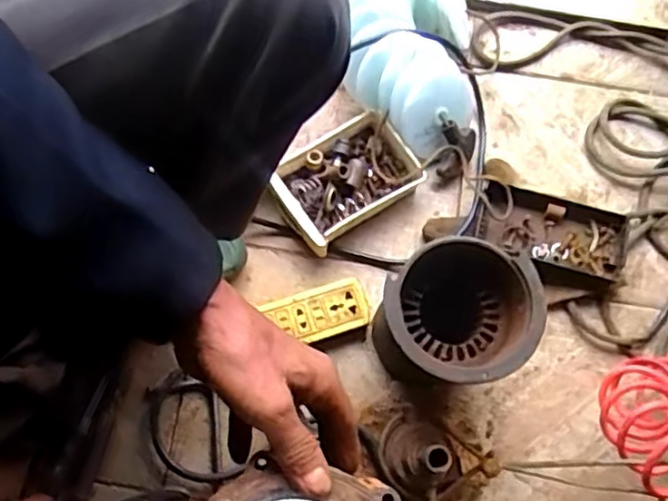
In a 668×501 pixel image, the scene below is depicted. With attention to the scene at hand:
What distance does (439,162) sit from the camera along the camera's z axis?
2.711 ft

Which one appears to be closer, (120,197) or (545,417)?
(120,197)

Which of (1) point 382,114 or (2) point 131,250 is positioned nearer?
(2) point 131,250

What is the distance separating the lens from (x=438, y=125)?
818mm

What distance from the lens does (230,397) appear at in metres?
0.355

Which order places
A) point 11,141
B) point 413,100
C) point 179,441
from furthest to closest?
point 413,100 → point 179,441 → point 11,141

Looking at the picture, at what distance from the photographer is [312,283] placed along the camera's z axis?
2.569ft

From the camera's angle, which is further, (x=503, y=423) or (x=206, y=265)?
(x=503, y=423)

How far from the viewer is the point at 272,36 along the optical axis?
34.2 cm

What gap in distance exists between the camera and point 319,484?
0.370m

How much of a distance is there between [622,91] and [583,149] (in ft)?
0.361

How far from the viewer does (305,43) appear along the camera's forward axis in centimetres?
35.4

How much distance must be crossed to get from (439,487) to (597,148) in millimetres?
490

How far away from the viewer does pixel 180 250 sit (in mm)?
348

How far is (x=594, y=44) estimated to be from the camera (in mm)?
916

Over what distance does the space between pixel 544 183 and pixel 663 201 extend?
153 mm

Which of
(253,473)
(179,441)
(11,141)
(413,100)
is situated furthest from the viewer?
(413,100)

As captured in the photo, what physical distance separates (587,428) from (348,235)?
363 mm

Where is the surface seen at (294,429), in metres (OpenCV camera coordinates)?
(-0.023, 0.103, 0.364)

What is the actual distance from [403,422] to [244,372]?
393mm

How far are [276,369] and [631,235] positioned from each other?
0.627m

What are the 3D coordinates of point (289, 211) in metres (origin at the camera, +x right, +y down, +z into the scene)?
(-0.054, -0.047, 0.779)

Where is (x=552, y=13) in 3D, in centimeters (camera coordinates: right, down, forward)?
(30.9, -33.7, 92.0)
